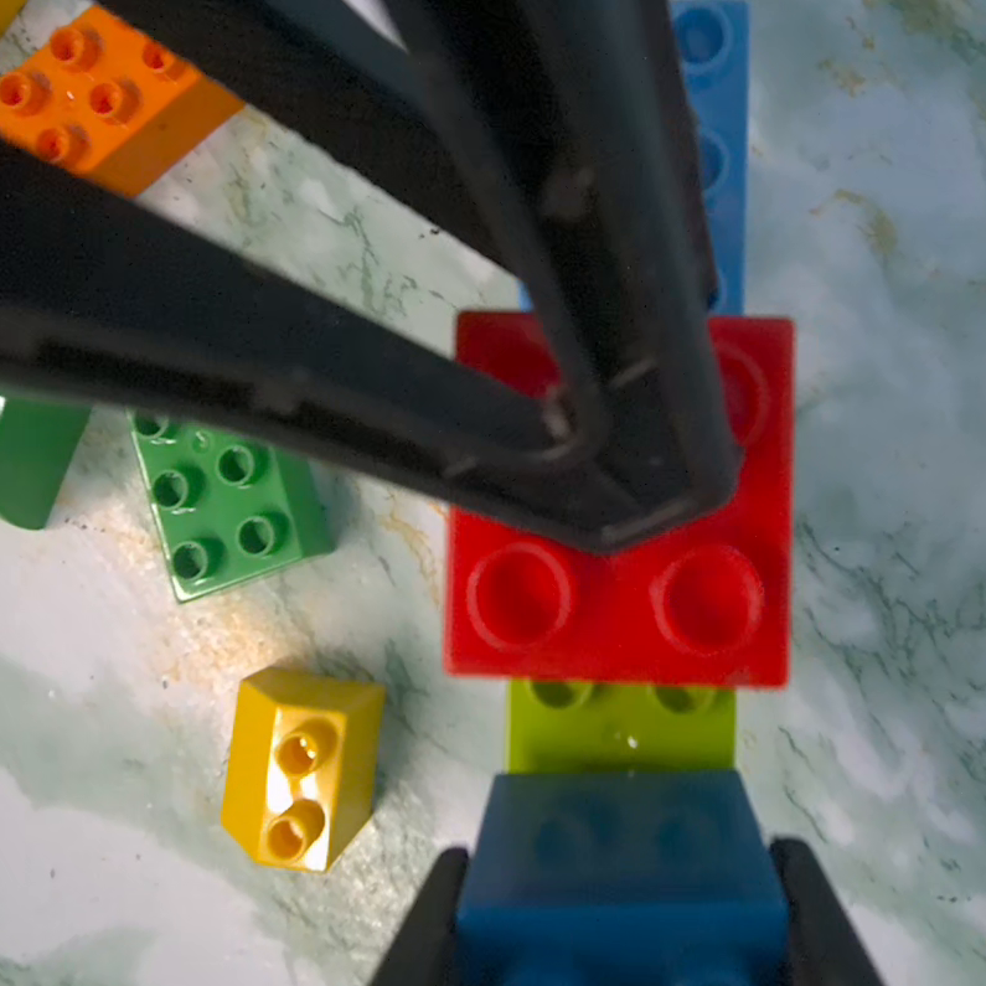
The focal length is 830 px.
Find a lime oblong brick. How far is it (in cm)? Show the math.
Pixel: (578, 728)
Edges: (507, 726), (736, 726)
Size in pixels = 736 - 507 = 229 px
True size ≈ 3.0 cm
Depth = focal length · true size / size in pixels = 830 · 3.0 / 229 = 10.9 cm
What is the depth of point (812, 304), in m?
0.211
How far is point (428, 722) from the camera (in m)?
0.206
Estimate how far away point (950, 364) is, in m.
0.209
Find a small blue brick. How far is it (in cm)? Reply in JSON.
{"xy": [619, 904], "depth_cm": 8.1}
